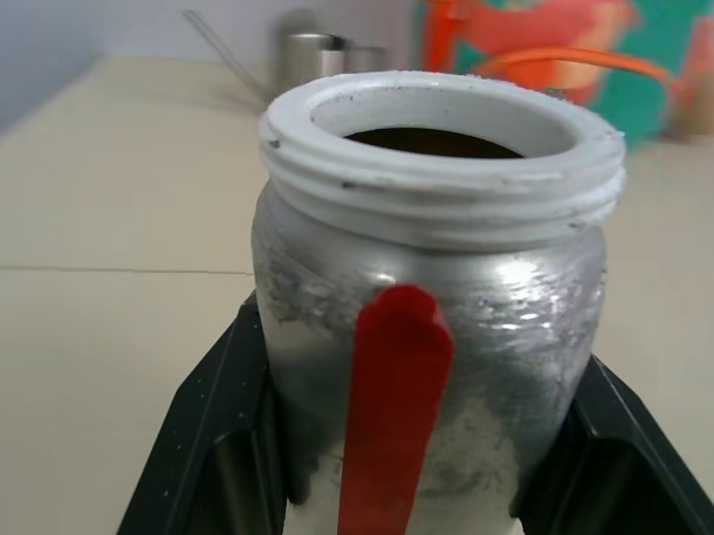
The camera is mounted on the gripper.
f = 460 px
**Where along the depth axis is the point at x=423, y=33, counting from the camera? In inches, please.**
15.8 inches

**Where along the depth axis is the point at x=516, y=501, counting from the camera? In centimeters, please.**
6.6 centimeters

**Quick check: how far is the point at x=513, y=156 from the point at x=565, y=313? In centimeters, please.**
2.4 centimeters

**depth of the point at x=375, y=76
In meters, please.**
0.066 meters

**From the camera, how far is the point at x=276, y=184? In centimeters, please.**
5.6 centimeters

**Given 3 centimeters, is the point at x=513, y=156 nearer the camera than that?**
no

